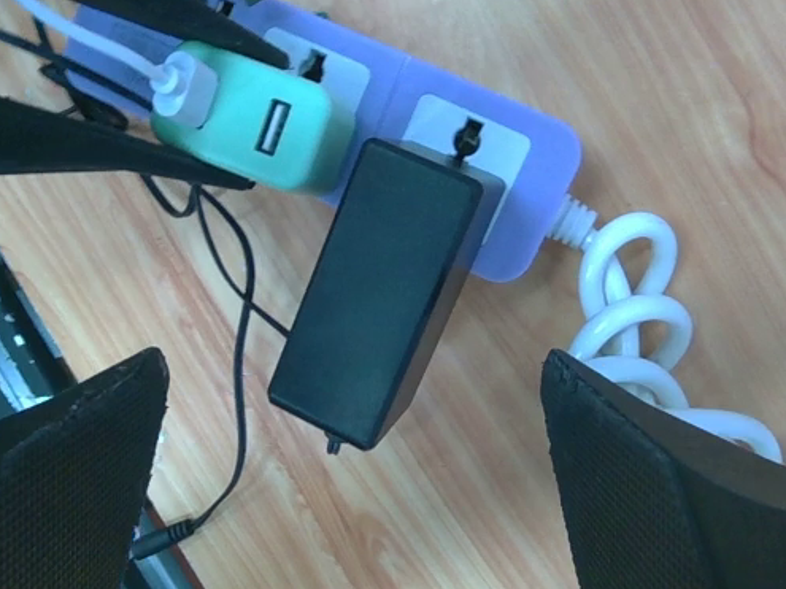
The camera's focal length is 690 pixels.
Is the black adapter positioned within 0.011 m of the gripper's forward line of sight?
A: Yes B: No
B
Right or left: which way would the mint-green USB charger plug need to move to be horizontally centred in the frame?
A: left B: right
B
